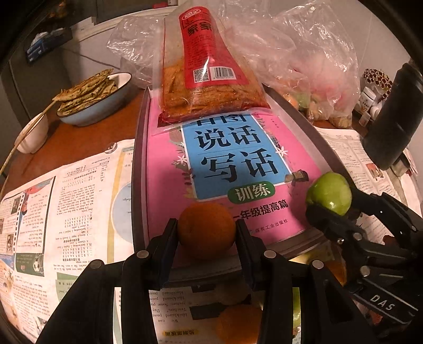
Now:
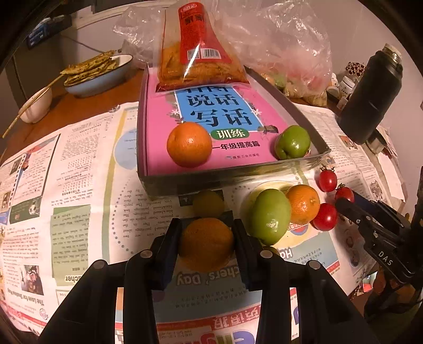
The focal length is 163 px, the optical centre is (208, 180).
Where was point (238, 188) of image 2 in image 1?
hidden
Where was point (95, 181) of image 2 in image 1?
[95, 251]
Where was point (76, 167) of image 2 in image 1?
[73, 228]
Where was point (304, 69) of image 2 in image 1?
[331, 87]
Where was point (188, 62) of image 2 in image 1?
[195, 85]
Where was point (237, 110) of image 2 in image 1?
[259, 152]
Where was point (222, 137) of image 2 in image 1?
[242, 199]
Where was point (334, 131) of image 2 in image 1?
[361, 159]
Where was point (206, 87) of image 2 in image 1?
[219, 116]
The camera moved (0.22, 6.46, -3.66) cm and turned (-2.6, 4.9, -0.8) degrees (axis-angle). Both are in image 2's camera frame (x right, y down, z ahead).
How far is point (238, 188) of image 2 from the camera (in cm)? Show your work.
Match in image 1: hidden, so can't triangulate
Depth by eye ≈ 16.9 cm
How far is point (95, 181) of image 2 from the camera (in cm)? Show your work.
Match in image 1: (95, 251)
Lens distortion: too large to triangulate
Depth by eye ≈ 15.4 cm
